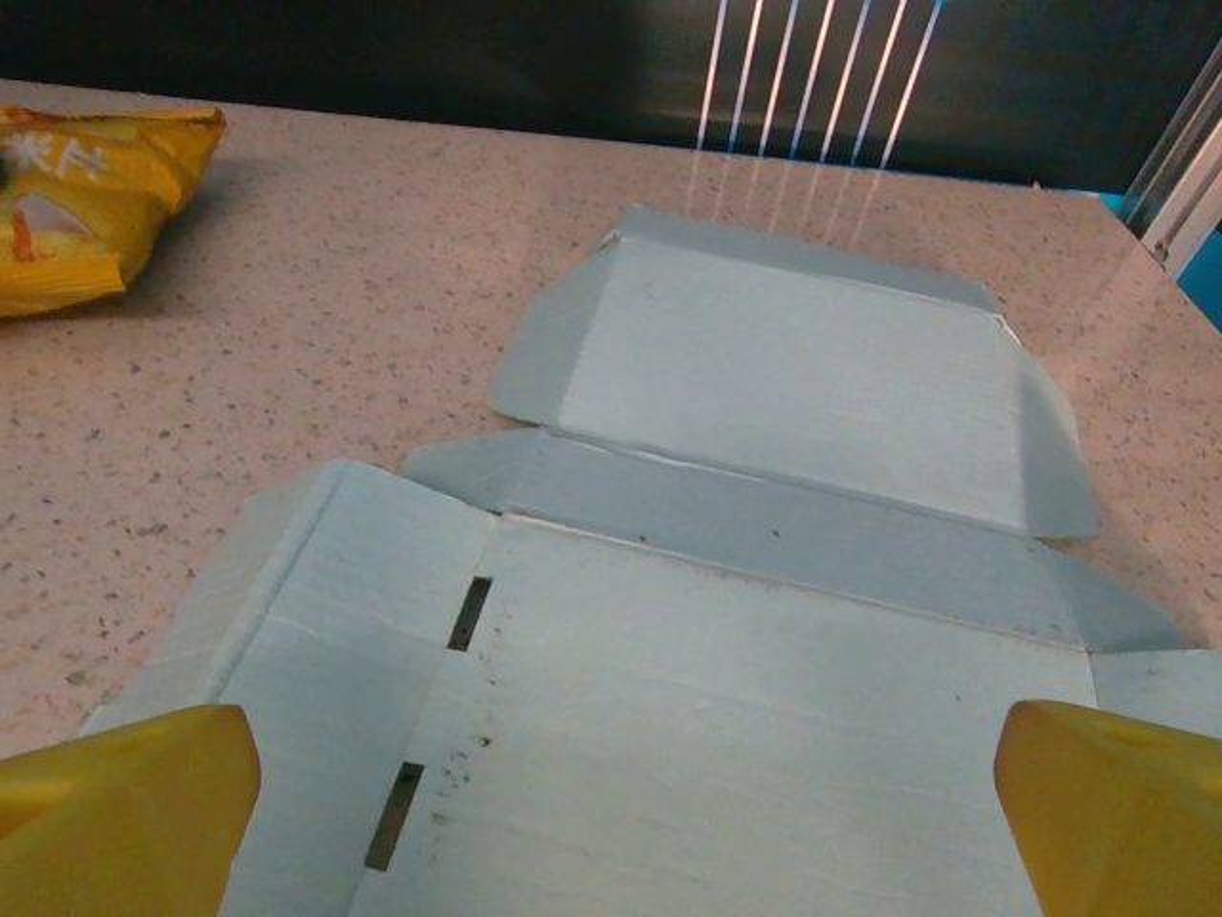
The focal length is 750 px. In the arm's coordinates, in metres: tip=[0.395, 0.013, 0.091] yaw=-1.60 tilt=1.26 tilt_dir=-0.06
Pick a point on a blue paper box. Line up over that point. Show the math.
Blue paper box: pixel (764, 669)
Going straight down, the gripper lands at: (587, 899)
Offset right in the picture ≈ 0.038 m
Offset up in the picture ≈ 0.048 m
Picture right, in the arm's axes = (cos(yaw), sin(yaw)) = (cos(-1.60), sin(-1.60)) = (-0.029, -1.000)
Picture up, in the arm's axes = (-sin(yaw), cos(yaw)) = (1.000, -0.029)
Move = offset right × picture right + offset up × picture up = 0.038 × (-0.029, -1.000) + 0.048 × (1.000, -0.029) = (0.047, -0.039) m
Target = tip + move = (0.395, 0.013) + (0.047, -0.039) = (0.442, -0.026) m
Length of the move = √(0.047² + (-0.039)²) = 0.061 m
Lined up to begin with (within 0.02 m)? 0.061 ≥ 0.02, so no
